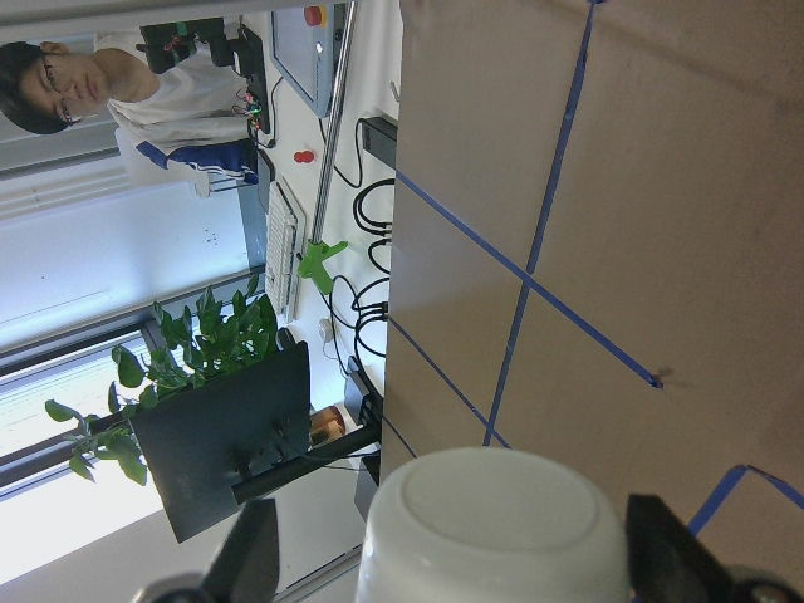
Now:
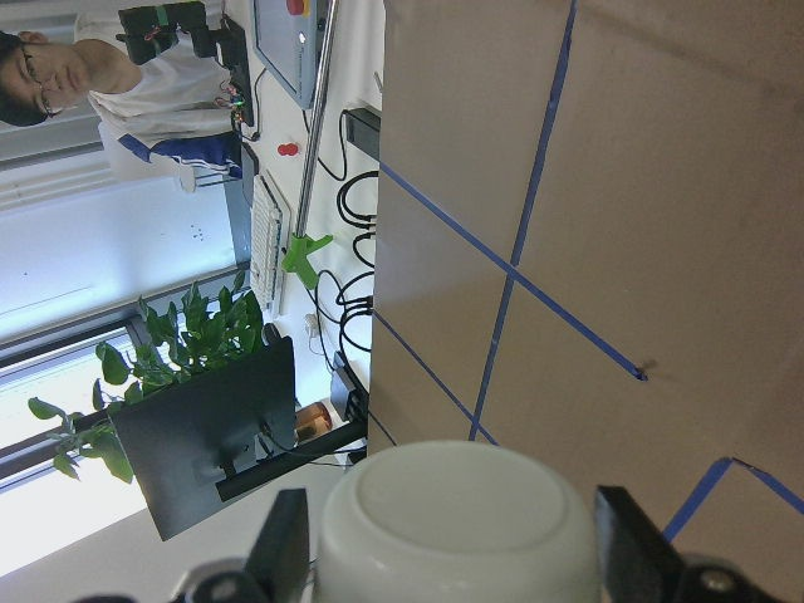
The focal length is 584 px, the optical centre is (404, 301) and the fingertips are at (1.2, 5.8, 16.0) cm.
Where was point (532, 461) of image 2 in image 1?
[562, 467]
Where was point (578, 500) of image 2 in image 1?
[607, 504]
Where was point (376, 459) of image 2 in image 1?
[415, 464]
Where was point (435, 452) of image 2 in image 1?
[472, 459]
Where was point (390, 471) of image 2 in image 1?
[431, 476]
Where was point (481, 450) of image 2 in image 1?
[516, 457]
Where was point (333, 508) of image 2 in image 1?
[380, 509]
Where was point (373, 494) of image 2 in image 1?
[417, 496]
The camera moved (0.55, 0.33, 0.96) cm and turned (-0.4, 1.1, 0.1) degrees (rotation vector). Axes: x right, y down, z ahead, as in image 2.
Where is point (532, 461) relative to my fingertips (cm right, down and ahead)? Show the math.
Same point in image 1: (562, 467)
Lens distortion: small, but the shift is too small to rely on once the turn is undone
Depth by eye ≈ 15.8 cm
Right of the camera = (x − centre x) × depth ÷ focal length = (532 − 404) × 15.8 ÷ 584 = 3.5 cm
Down from the camera = (y − centre y) × depth ÷ focal length = (461 − 301) × 15.8 ÷ 584 = 4.3 cm
From the fingertips = (right, down, depth) − fingertips = (3.5, 4.3, 15.8) − (1.2, 5.8, 16.0) = (2.3, -1.5, -0.2) cm
Between the fingers? maybe
